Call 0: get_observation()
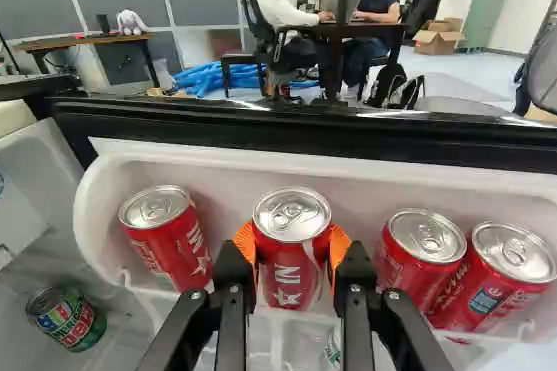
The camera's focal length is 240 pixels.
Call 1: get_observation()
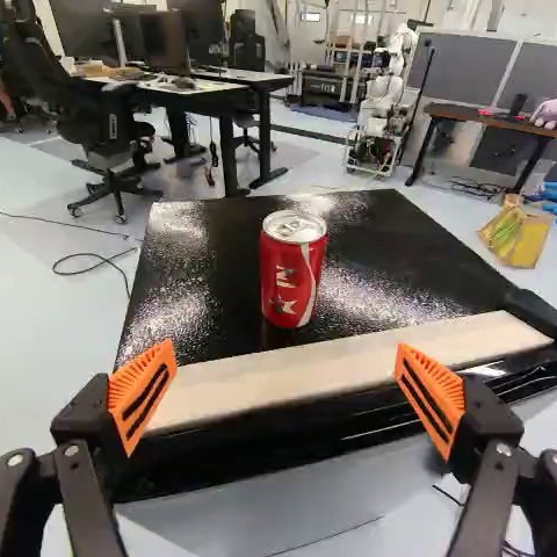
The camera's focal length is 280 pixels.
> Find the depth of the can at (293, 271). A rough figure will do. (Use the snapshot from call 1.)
241 mm
